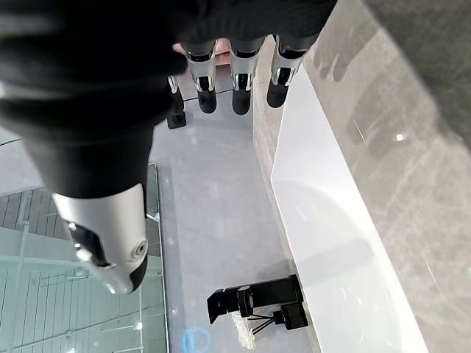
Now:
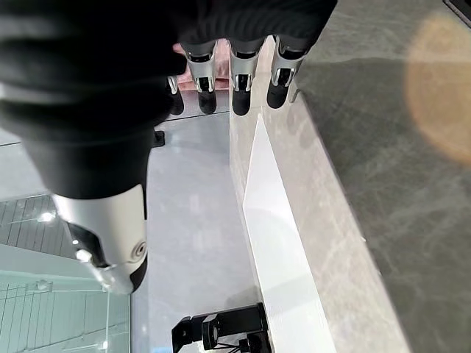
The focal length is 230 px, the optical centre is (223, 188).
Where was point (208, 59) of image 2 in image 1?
on the gripper
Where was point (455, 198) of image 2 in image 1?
out of view
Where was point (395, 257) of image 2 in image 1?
out of view
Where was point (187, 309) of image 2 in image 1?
[218, 283]
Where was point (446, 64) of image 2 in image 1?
out of view
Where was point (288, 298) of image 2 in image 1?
[323, 268]
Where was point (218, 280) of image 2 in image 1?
[248, 255]
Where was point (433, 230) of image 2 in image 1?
out of view
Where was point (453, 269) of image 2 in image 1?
out of view
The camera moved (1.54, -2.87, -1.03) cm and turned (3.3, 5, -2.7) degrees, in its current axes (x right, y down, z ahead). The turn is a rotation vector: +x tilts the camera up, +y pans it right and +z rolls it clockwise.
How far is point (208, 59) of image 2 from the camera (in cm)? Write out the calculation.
Match in image 1: it moves with the camera, so can't triangulate
Depth: about 12.1 cm
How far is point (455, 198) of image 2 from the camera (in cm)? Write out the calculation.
Match in image 1: out of view, so can't triangulate
Depth: about 9.7 cm
